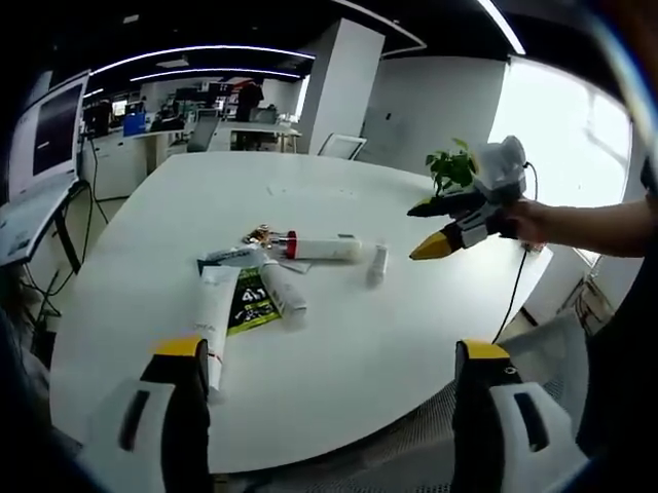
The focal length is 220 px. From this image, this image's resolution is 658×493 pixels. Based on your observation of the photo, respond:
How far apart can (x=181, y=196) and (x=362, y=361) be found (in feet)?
1.870

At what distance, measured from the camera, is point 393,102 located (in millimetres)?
2921

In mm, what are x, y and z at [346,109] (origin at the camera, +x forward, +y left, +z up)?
(2618, -197, 1927)

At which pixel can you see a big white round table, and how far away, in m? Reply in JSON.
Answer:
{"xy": [339, 348], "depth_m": 0.244}

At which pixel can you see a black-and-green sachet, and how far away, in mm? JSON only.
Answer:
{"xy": [247, 301], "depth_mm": 267}

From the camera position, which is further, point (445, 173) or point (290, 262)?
point (445, 173)

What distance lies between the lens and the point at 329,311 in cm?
29.1

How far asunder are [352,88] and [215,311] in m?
3.194

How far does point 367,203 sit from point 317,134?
97.57 inches

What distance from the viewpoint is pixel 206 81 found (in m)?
3.438

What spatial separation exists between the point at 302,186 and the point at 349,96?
2.645 meters

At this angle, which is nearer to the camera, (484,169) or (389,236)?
(484,169)

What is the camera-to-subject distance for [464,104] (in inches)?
77.24

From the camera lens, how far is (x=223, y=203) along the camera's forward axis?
18.85 inches

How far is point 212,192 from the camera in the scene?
1.704 ft

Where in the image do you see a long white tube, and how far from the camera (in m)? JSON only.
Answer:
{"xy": [215, 313], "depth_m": 0.213}

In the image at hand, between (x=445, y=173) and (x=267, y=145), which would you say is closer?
(x=445, y=173)

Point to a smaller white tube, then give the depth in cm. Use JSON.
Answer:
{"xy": [281, 288], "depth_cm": 26.8}

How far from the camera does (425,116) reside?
2.508 metres

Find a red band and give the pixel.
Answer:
(291,245)

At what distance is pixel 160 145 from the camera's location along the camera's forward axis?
1.887 meters

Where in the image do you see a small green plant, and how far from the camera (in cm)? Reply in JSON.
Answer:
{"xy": [449, 166], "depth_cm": 90.1}

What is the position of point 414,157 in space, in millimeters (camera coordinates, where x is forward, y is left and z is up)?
(2822, -1195, 1292)
